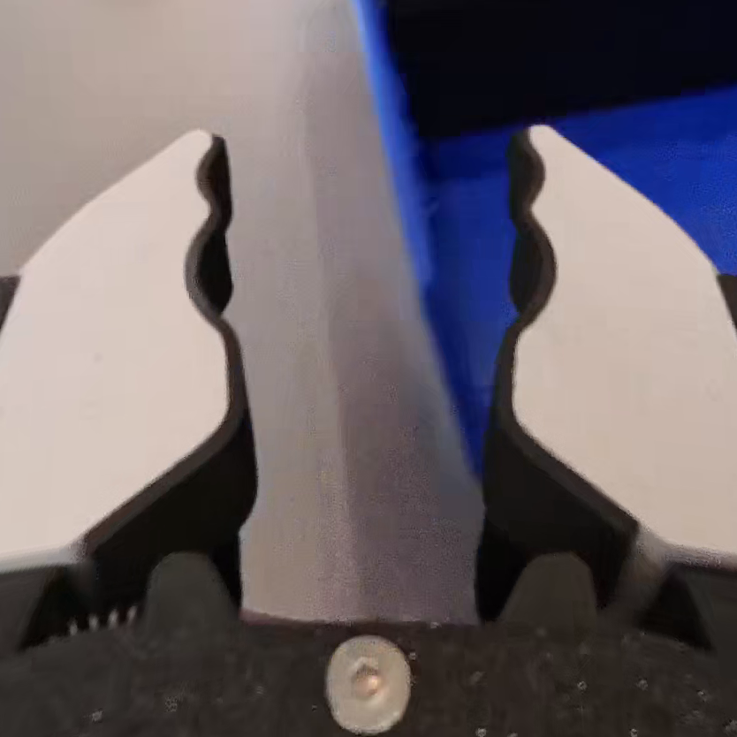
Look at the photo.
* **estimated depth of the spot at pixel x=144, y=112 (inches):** 12.7
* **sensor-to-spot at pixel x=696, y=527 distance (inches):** 2.7
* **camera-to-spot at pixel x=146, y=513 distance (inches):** 2.7
